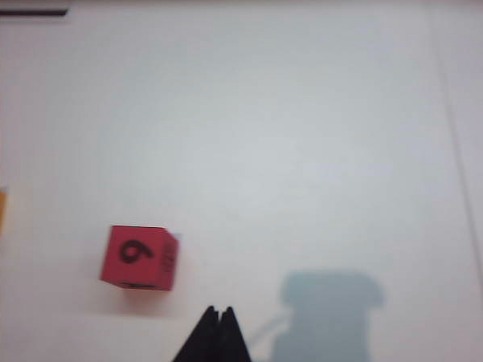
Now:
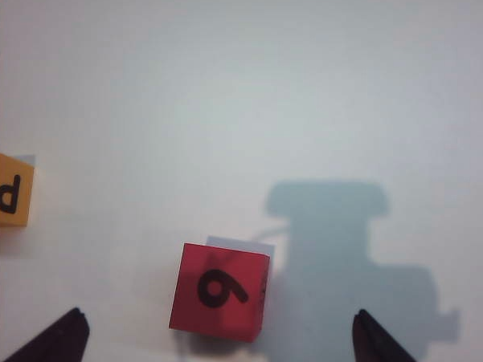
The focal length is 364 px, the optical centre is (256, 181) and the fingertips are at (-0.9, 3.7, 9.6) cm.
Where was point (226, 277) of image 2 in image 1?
[138, 243]
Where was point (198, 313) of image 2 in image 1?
[120, 268]
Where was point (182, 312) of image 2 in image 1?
[109, 269]
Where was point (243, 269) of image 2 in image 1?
[151, 237]
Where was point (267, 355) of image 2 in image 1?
[177, 305]
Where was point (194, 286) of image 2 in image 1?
[117, 251]
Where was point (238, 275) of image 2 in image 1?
[147, 242]
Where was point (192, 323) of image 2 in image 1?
[116, 275]
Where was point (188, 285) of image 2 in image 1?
[113, 251]
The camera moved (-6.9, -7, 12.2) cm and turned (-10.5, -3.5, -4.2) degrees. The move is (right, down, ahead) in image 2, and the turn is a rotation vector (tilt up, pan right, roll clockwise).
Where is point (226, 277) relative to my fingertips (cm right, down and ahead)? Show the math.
Same point in image 1: (138, 243)
Lens distortion: small
With the camera's turn undone = (138, 243) rotated by (10.5, 3.5, 4.2) degrees = (162, 168)
Parallax in y = 168 - 277 = -109 px
Pixels from centre = 168 - 181 = -13 px
Depth = (focal length · move down - pixels from centre · move ahead) / parallax = (364 · (-7) - (-13) · 12.2) / (-109) = (-2548 - (-158.6)) / (-109) = -2389.4 / (-109) = 21.9 cm
Right of the camera = (x - centre x) · depth / focal length = (226 - 256) · 21.9 / 364 = -1.8 cm
Down from the camera = (y - centre y) · depth / focal length = (277 - 181) · 21.9 / 364 = 5.8 cm
Offset = (right, down, depth) - fingertips = (-1.8, 5.8, 21.9) - (-0.9, 3.7, 9.6) = (-0.9, 2.1, 12.3) cm
Between the fingers? no
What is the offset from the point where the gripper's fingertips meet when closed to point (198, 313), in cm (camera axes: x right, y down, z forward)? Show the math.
Same point in image 1: (120, 268)
Lens distortion: small
With the camera's turn undone = (120, 268) rotated by (10.5, 3.5, 4.2) degrees = (144, 190)
Parallax in y = 190 - 313 = -123 px
Pixels from centre = 190 - 181 = 9 px
Depth = (focal length · move down - pixels from centre · move ahead) / parallax = (364 · (-7) - 9 · 12.2) / (-123) = (-2548 - 109.8) / (-123) = -2657.8 / (-123) = 21.6 cm
Right of the camera = (x - centre x) · depth / focal length = (198 - 256) · 21.6 / 364 = -3.4 cm
Down from the camera = (y - centre y) · depth / focal length = (313 - 181) · 21.6 / 364 = 7.8 cm
Offset = (right, down, depth) - fingertips = (-3.4, 7.8, 21.6) - (-0.9, 3.7, 9.6) = (-2.5, 4.1, 12.0) cm
Between the fingers? no
